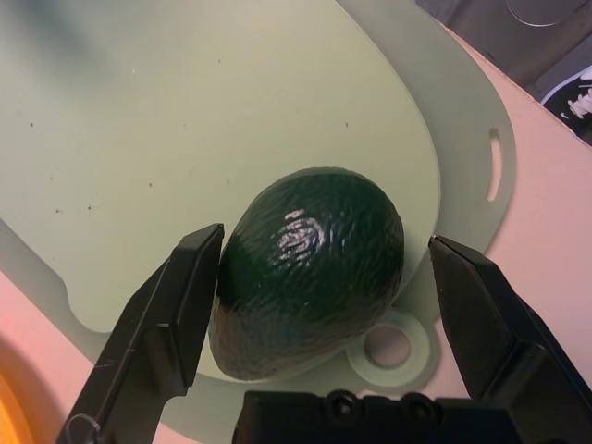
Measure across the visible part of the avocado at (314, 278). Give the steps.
Physical span ≈ 5.3 cm
Opposite edges: (220, 262), (397, 292)
Span in the image = sqrt((397 - 220)^2 + (292 - 262)^2) = 180 px
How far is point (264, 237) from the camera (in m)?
0.099
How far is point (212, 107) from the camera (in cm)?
16.6
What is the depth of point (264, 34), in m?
0.159
